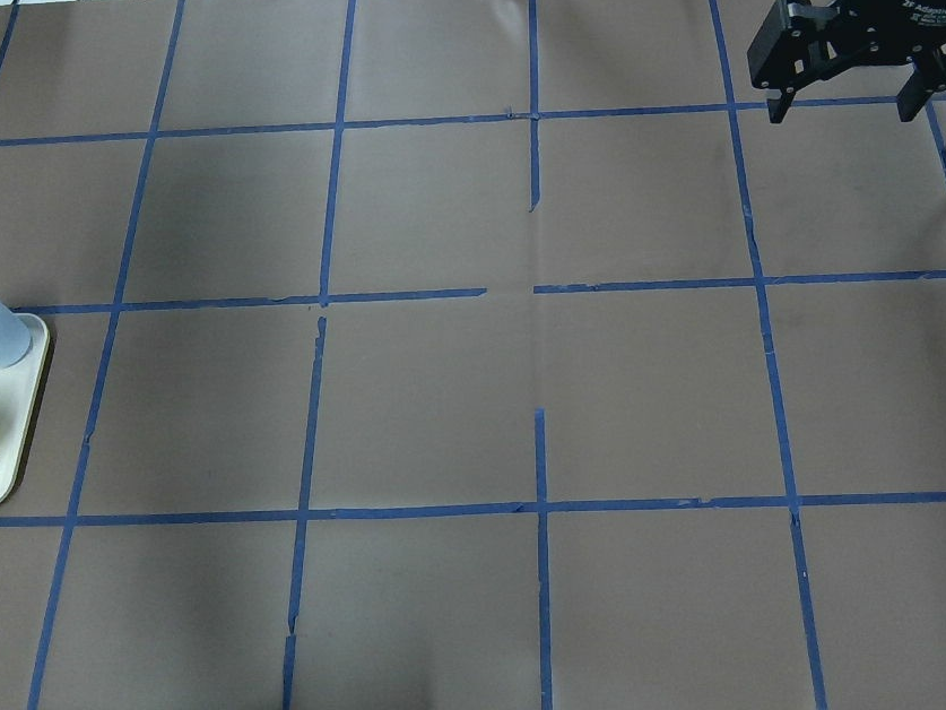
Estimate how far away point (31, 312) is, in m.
0.898
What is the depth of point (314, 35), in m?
1.053
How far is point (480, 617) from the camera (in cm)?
74.4
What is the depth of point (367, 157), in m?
0.975
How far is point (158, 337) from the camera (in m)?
0.883
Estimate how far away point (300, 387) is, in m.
0.855
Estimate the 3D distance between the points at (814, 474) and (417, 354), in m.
0.428
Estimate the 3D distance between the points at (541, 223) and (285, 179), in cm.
31.9
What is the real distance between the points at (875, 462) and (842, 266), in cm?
21.9
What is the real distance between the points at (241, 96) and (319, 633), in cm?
66.7
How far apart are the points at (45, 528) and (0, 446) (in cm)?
10.8
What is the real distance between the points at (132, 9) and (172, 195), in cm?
32.9
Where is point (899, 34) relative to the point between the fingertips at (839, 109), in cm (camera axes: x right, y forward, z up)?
-1.7, -12.5, 1.1
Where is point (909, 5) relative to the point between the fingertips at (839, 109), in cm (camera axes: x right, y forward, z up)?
-2.1, -14.3, 2.0
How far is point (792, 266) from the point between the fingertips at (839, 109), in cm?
33.8
